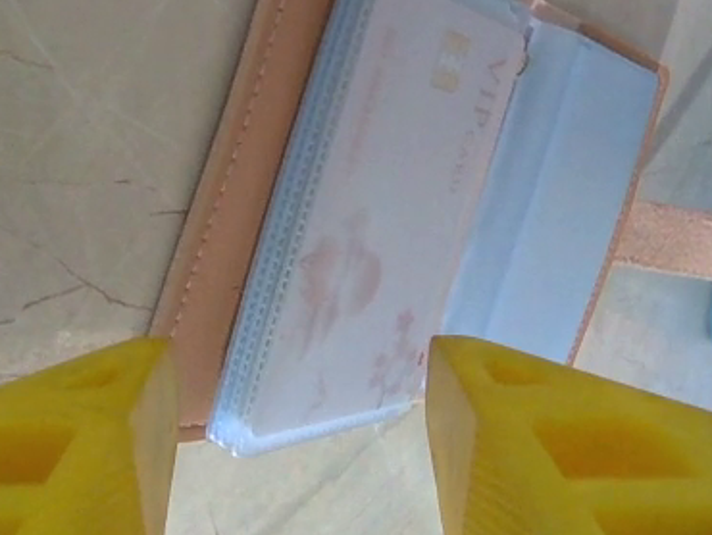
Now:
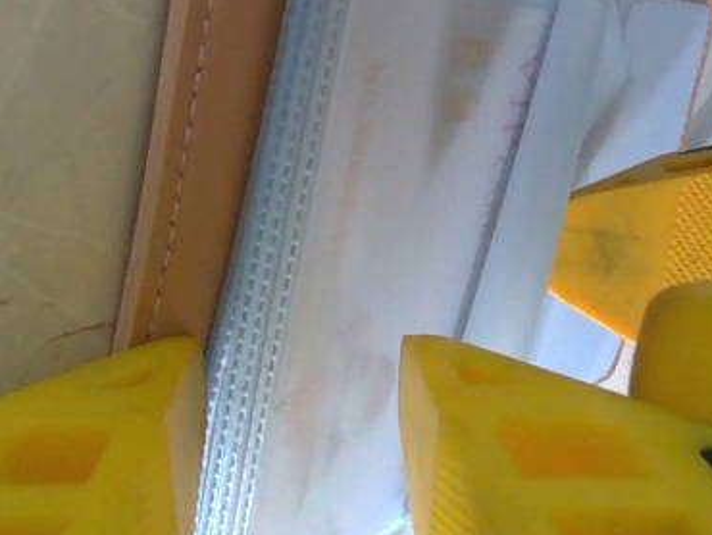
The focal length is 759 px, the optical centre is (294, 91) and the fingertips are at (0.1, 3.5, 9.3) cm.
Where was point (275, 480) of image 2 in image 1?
[287, 338]
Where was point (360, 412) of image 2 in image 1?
[353, 296]
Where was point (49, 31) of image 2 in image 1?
[171, 7]
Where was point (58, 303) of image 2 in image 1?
[159, 189]
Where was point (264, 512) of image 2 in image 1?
[283, 365]
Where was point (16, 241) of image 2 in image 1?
[139, 141]
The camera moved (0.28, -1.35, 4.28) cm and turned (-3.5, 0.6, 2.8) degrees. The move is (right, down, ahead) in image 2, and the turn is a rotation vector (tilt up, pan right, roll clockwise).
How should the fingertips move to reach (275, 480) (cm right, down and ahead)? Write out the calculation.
Same point in image 1: (287, 338)
Lens distortion: small
With the camera's turn undone = (287, 338) rotated by (3.5, -0.6, -2.8) degrees = (290, 288)
Shift in y = 288 - 480 = -192 px
Pixels from centre = 288 - 91 = 197 px
Depth = (focal length × move down - pixels from centre × move ahead) / shift = (759 × (-1.35) - 197 × 4.28) / (-192) = (-1024.65 - 843.16) / (-192) = -1867.81 / (-192) = 9.7 cm
Right of the camera = (x - centre x) × depth / focal length = (275 - 294) × 9.7 / 759 = -0.2 cm
Down from the camera = (y - centre y) × depth / focal length = (480 - 91) × 9.7 / 759 = 5.0 cm
Offset = (right, down, depth) - fingertips = (-0.2, 5.0, 9.7) - (0.1, 3.5, 9.3) = (-0.3, 1.5, 0.4) cm
Would the fingertips close on that exact spot? maybe
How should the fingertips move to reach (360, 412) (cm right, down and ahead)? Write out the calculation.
Same point in image 1: (353, 296)
Lens distortion: small
With the camera's turn undone = (353, 296) rotated by (3.5, -0.6, -2.8) degrees = (353, 244)
Shift in y = 244 - 412 = -168 px
Pixels from centre = 244 - 91 = 153 px
Depth = (focal length × move down - pixels from centre × move ahead) / shift = (759 × (-1.35) - 153 × 4.28) / (-168) = (-1024.65 - 654.84) / (-168) = -1679.49 / (-168) = 10.0 cm
Right of the camera = (x - centre x) × depth / focal length = (360 - 294) × 10.0 / 759 = 0.9 cm
Down from the camera = (y - centre y) × depth / focal length = (412 - 91) × 10.0 / 759 = 4.2 cm
Offset = (right, down, depth) - fingertips = (0.9, 4.2, 10.0) - (0.1, 3.5, 9.3) = (0.8, 0.7, 0.7) cm
Would the fingertips close on that exact spot? maybe
